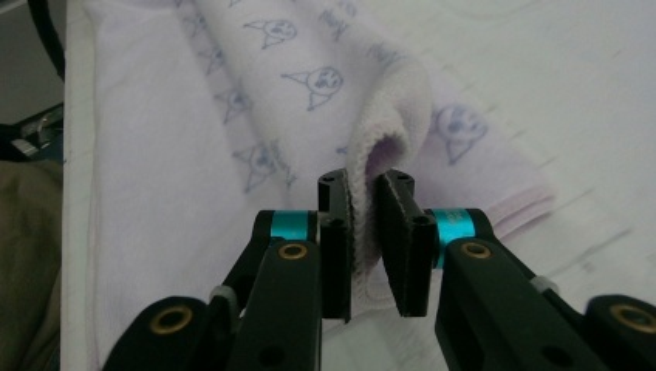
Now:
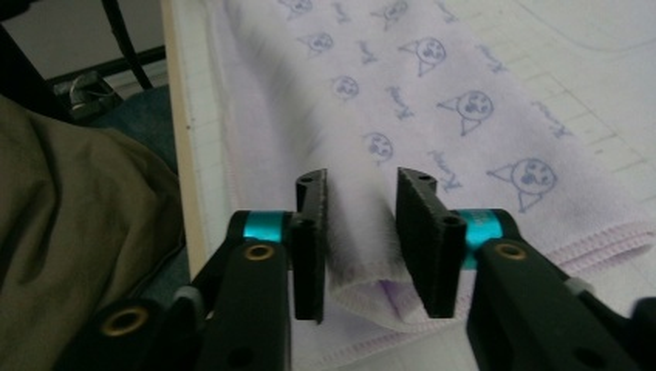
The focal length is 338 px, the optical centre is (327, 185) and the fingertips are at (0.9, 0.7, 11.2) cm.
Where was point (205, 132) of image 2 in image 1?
[79, 164]
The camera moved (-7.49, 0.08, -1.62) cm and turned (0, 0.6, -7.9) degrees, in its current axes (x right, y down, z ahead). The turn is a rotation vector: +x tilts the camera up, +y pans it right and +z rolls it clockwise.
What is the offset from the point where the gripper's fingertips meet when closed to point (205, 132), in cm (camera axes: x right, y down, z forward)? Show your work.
Match in image 1: (79, 164)
Lens distortion: small
With the camera's turn undone = (79, 164) rotated by (0, -0.6, 7.9) degrees = (79, 129)
Shift in x = 79 − 205 = -126 px
Pixels from centre = 79 − 327 = -248 px
Depth = (focal length × move right − pixels from centre × move ahead) / shift = (338 × (-7.49) − (-248) × (-1.62)) / (-126) = (-2531.62 − 401.76) / (-126) = -2933.38 / (-126) = 23.3 cm
Right of the camera = (x − centre x) × depth / focal length = (205 − 327) × 23.3 / 338 = -8.4 cm
Down from the camera = (y − centre y) × depth / focal length = (132 − 185) × 23.3 / 338 = -3.7 cm
Offset = (right, down, depth) − fingertips = (-8.4, -3.7, 23.3) − (0.9, 0.7, 11.2) = (-9.3, -4.4, 12.1) cm
Between the fingers? no
